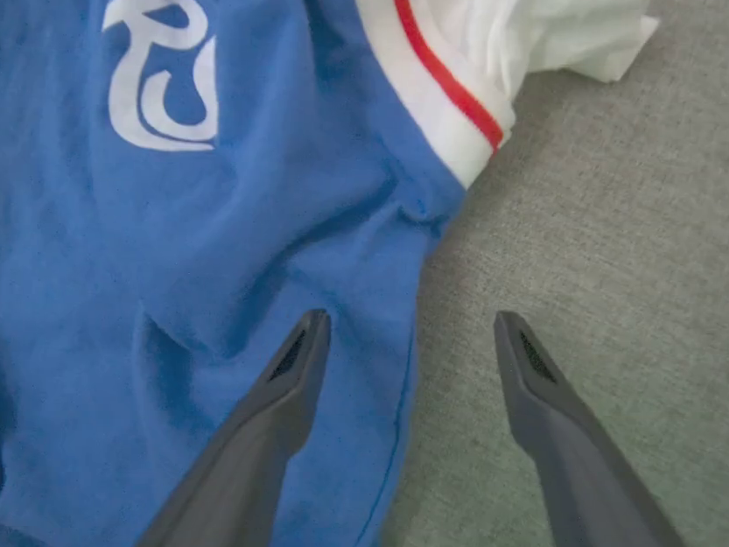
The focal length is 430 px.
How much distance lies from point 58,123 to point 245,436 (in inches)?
5.39

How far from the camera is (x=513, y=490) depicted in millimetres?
111

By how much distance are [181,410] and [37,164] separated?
0.102 m

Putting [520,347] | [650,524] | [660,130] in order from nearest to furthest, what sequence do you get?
[650,524] < [520,347] < [660,130]

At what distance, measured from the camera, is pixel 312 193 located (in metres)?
0.111

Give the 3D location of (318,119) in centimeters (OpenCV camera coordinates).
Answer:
(-1.2, -4.0, 11.4)

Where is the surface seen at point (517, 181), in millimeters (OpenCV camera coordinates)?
(43, -26, 119)

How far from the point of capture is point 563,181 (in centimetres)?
11.6

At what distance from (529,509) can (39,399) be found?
0.502 feet

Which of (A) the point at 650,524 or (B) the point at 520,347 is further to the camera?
(B) the point at 520,347

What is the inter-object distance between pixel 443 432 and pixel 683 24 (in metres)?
0.140

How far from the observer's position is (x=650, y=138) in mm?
113

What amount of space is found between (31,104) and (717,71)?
22.4 centimetres

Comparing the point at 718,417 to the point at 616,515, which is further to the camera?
the point at 718,417

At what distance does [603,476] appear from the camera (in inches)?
2.42

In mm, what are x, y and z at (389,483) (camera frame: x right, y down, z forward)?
(6, 55, 114)

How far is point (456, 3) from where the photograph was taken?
4.42 inches

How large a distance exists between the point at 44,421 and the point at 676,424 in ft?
0.609

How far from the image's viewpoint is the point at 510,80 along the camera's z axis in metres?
0.100

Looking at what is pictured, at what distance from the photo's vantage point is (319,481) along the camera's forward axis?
116 mm

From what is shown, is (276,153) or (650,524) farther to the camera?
(276,153)

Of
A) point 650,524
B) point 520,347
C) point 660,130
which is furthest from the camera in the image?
point 660,130

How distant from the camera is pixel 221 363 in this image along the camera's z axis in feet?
0.404
